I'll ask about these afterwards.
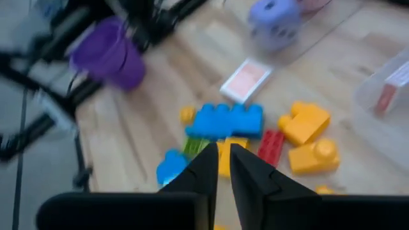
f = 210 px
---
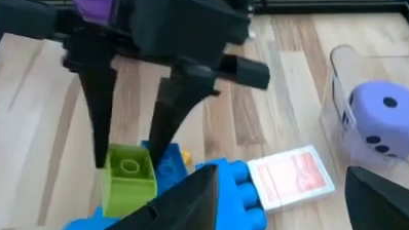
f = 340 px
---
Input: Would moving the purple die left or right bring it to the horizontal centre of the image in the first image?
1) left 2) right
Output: 1)
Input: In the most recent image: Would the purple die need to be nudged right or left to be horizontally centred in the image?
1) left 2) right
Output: 1)
